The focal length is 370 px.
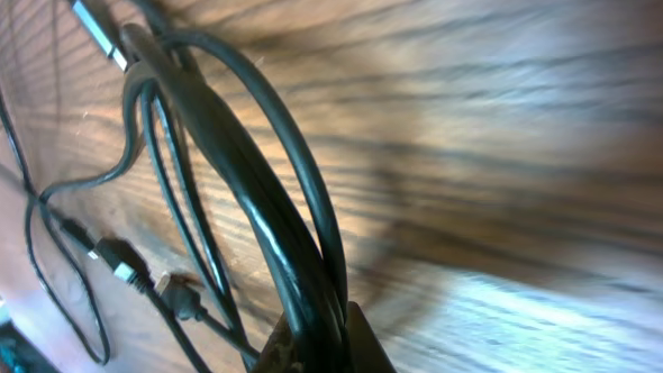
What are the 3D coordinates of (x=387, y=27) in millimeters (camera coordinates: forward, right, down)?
(83, 13, -37)

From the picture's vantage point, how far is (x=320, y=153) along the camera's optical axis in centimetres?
10.8

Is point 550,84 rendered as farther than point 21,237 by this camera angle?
No

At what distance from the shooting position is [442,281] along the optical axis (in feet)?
0.328

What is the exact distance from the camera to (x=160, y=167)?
0.159 meters

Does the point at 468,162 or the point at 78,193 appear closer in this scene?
the point at 468,162

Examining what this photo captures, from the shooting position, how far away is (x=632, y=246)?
0.071 m

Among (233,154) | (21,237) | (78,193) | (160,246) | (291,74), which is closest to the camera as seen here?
(233,154)

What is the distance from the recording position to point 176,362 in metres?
0.248

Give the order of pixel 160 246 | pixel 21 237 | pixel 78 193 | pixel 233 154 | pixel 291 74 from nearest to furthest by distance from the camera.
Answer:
pixel 233 154, pixel 291 74, pixel 160 246, pixel 78 193, pixel 21 237

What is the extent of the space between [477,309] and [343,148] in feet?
0.186

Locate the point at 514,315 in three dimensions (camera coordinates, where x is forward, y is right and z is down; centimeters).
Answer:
(9.1, 4.6, 3.3)

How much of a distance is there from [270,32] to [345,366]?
87mm

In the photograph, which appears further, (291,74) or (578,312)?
(291,74)

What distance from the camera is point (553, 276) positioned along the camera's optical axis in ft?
0.269

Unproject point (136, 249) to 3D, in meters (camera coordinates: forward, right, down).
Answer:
(0.218, -0.116, 0.038)

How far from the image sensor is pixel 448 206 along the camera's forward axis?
0.298 ft

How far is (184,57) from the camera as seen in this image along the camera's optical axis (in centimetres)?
12.3

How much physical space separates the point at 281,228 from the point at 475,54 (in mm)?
53

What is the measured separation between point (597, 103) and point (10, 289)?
0.773m

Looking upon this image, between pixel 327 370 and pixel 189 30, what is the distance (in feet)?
0.358

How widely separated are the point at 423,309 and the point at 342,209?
3.8 centimetres

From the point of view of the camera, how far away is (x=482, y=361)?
0.334 feet
